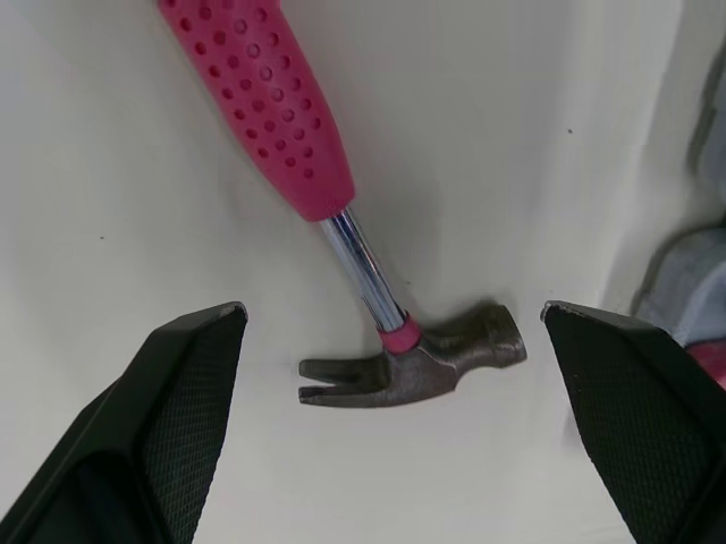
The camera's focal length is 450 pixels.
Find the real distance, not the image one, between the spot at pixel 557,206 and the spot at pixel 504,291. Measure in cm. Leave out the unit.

3.1

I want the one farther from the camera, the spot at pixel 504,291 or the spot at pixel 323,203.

spot at pixel 504,291

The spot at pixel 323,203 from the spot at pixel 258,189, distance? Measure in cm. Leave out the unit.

1.9

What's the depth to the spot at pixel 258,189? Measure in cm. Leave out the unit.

11.3

